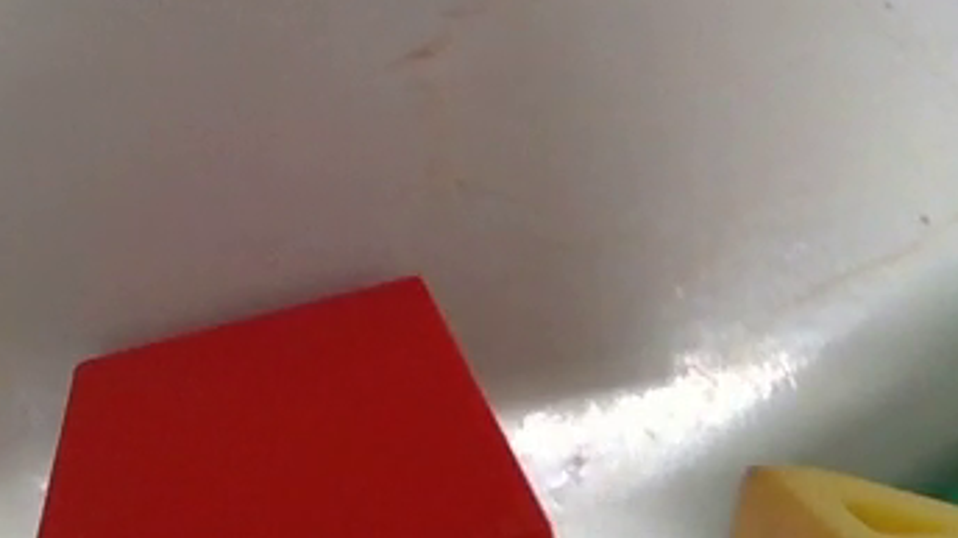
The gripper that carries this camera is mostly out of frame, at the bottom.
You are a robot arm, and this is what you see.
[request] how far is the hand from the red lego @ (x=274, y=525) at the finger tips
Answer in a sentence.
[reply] The gap between the jaw tips and the red lego @ (x=274, y=525) is about 0.9 inches.
